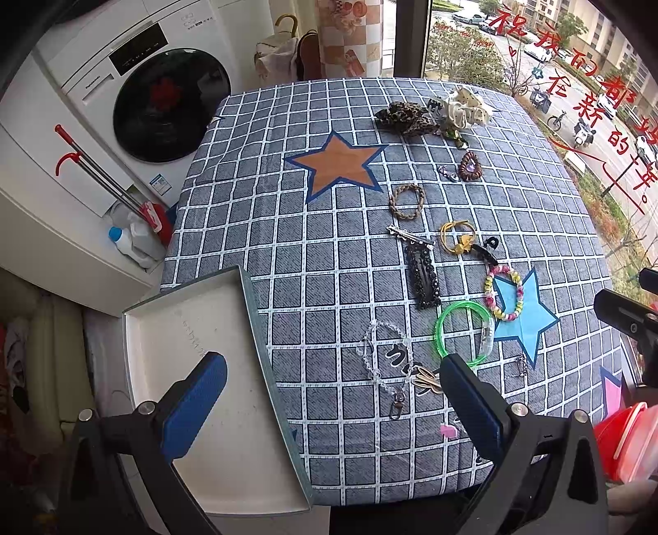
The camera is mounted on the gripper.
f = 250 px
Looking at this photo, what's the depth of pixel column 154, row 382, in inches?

10.9 inches from the camera.

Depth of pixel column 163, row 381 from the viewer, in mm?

275 millimeters, roughly.

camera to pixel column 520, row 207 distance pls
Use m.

About 0.315 meters from the camera.

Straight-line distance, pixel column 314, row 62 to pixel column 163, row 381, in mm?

Looks like 913 millimeters.

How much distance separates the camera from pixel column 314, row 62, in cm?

It's about 58.8 centimeters away.

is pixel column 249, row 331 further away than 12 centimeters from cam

yes

